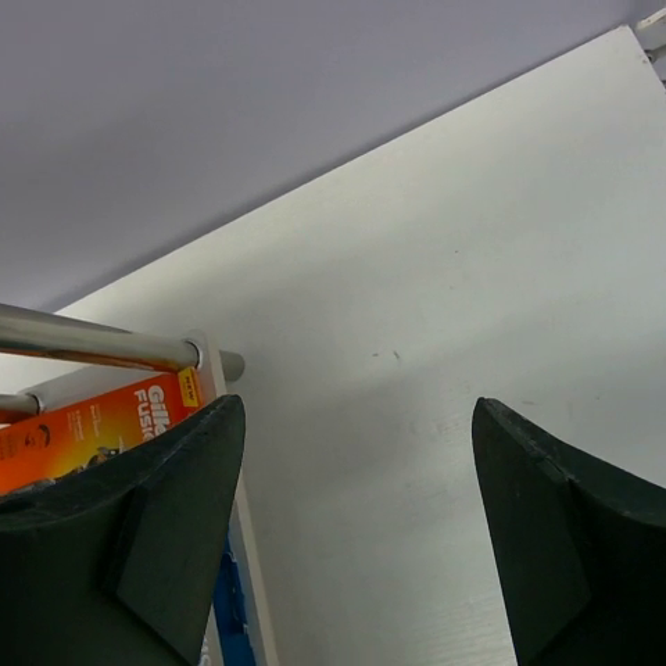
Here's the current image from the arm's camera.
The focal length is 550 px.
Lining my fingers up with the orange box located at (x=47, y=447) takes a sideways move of 9 inches left.
